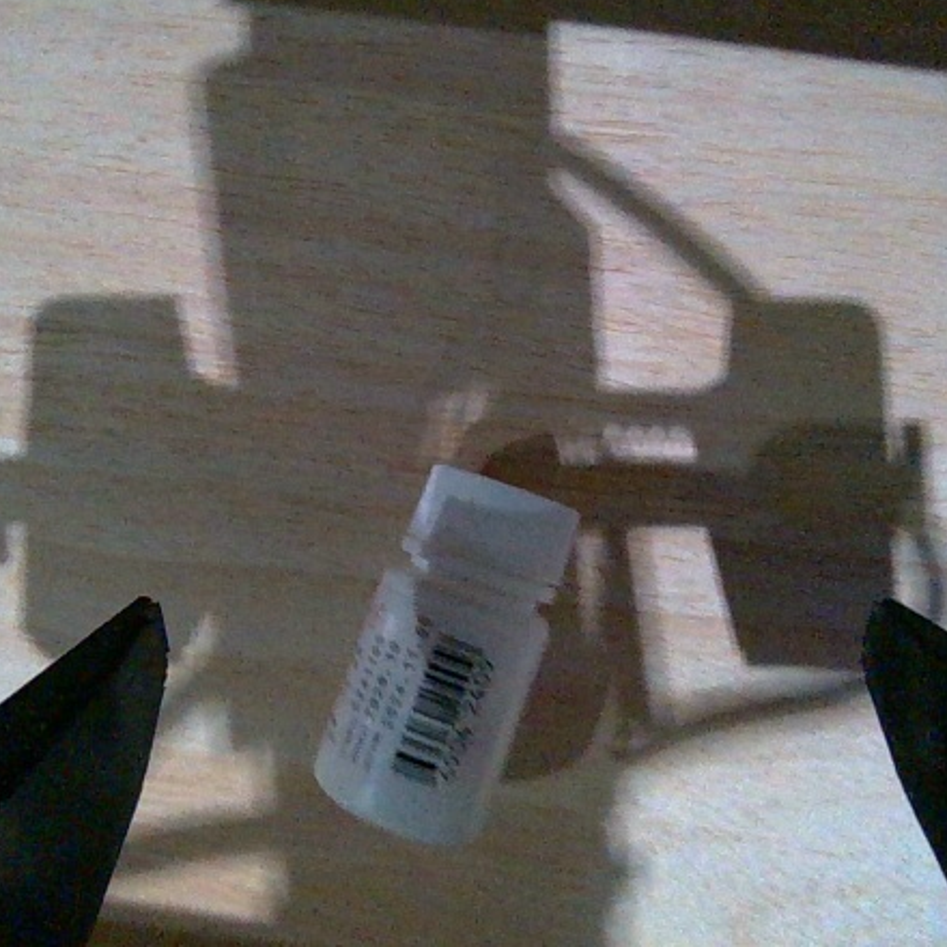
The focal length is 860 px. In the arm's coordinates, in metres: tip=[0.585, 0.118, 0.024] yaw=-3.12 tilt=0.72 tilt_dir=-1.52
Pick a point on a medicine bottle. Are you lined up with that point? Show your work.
Medicine bottle: at (446, 668)
Going straight down, the gripper lands at: (497, 628)
Error right in the picture ~ -0.008 m
Error up in the picture ~ -0.006 m
Picture right, in the arm's axes = (cos(yaw), sin(yaw)) = (cos(-3.12), sin(-3.12)) = (-1.000, -0.022)
Picture up, in the arm's axes = (-sin(yaw), cos(yaw)) = (0.022, -1.000)
Move = error right * picture right + error up * picture up = -0.008 * (-1.000, -0.022) + (-0.006) * (0.022, -1.000) = (0.008, 0.006) m
New position = tip + move = (0.585, 0.118) + (0.008, 0.006) = (0.593, 0.124) m
Length of the move = sqrt(0.008**2 + 0.006**2) = 0.010 m
Lined up (within 0.02 m)? 0.010 < 0.02, so yes
